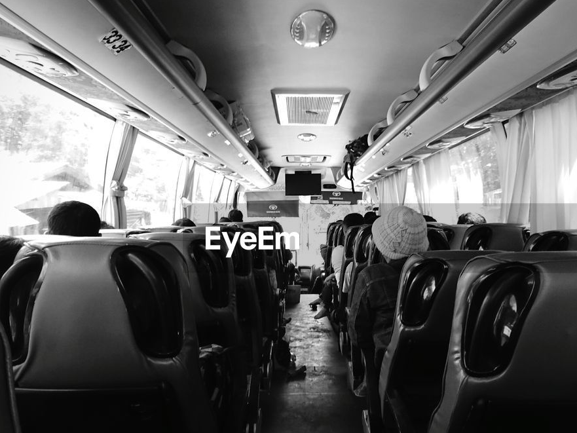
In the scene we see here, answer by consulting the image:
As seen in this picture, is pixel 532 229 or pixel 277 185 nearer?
pixel 532 229

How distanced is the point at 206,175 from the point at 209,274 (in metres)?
9.29

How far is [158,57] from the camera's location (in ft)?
9.06

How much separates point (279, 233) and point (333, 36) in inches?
135

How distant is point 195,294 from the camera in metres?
2.29

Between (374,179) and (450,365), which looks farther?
(374,179)

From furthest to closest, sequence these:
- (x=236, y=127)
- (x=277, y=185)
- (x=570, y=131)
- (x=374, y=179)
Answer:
(x=277, y=185) > (x=374, y=179) > (x=236, y=127) > (x=570, y=131)

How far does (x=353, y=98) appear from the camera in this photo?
5.91 metres

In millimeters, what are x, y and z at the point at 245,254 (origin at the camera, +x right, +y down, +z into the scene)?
(-327, 302, 3141)

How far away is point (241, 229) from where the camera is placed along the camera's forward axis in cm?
424

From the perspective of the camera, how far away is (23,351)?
1.27 m

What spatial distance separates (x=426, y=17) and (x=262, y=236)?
9.49ft

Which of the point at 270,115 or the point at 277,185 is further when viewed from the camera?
the point at 277,185

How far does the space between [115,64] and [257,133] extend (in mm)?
5579

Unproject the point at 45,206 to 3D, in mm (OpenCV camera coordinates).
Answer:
(-2657, -106, 4541)

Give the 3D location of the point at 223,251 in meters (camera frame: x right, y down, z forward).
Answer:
(-0.46, 0.26, 2.89)

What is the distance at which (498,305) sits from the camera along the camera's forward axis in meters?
1.15

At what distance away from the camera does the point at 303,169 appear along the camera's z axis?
44.1 feet

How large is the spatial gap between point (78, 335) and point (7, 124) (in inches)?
137

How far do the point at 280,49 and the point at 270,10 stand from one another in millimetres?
807

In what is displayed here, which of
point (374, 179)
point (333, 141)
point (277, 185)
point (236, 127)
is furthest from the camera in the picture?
point (277, 185)

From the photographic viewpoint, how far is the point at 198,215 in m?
11.5

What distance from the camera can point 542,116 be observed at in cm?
447
